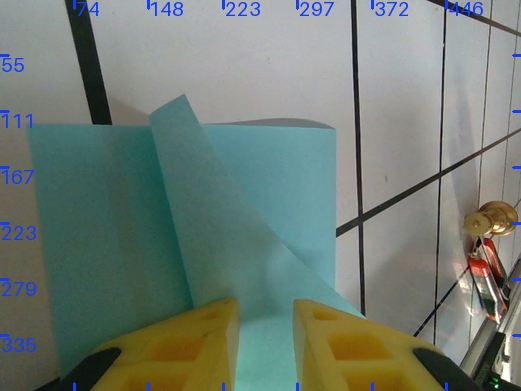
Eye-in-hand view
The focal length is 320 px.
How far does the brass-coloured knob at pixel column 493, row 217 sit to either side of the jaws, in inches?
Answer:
Right by 7.5 in
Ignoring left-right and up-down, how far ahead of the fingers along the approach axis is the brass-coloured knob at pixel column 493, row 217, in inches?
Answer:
6.3 in
